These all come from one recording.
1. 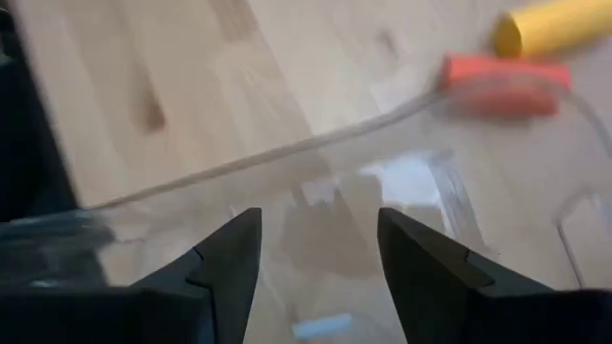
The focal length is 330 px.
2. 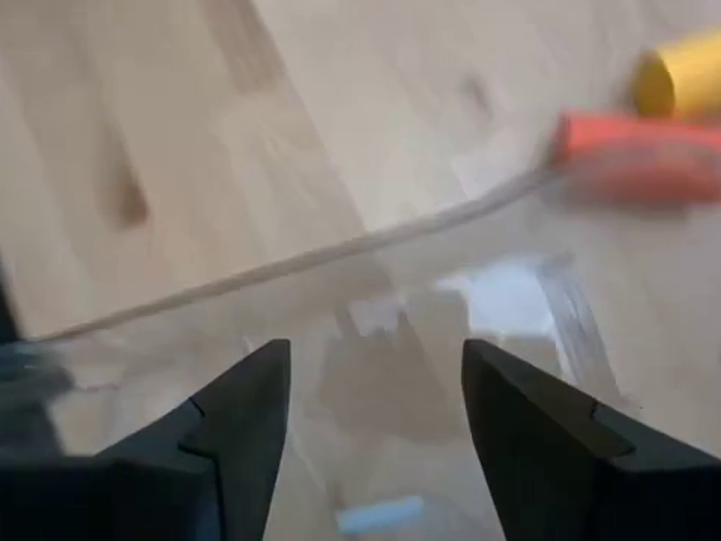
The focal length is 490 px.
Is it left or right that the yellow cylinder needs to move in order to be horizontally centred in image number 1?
left
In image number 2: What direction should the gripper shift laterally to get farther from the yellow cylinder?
left
